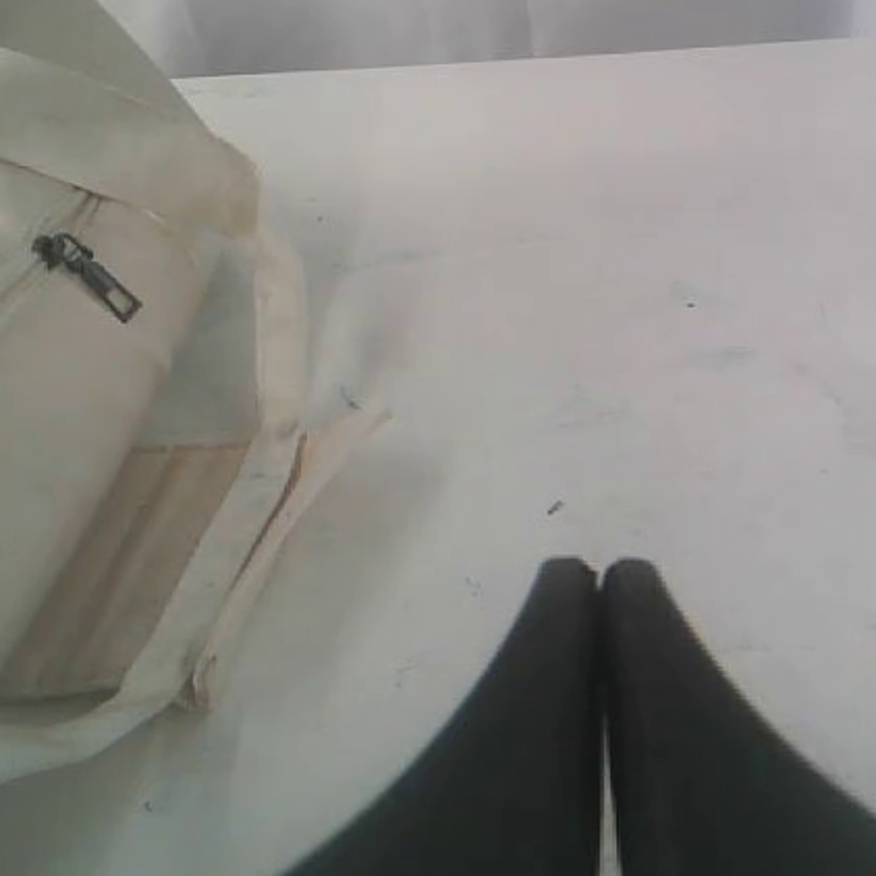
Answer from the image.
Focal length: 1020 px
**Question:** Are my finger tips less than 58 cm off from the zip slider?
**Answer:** yes

